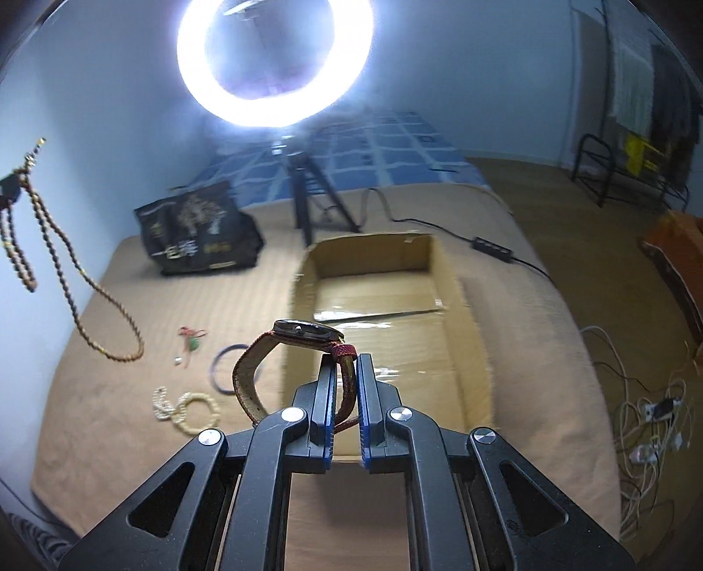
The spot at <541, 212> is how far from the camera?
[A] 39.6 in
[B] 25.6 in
[A] 39.6 in
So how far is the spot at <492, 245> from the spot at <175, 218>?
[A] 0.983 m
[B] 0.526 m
[B] 0.526 m
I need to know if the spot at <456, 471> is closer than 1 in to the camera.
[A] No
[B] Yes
[A] No
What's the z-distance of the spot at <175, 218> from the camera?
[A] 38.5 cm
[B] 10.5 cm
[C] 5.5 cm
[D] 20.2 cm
[A] 38.5 cm
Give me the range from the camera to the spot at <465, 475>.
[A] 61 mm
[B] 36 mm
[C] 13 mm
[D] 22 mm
[A] 61 mm
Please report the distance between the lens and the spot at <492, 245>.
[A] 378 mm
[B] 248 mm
[A] 378 mm
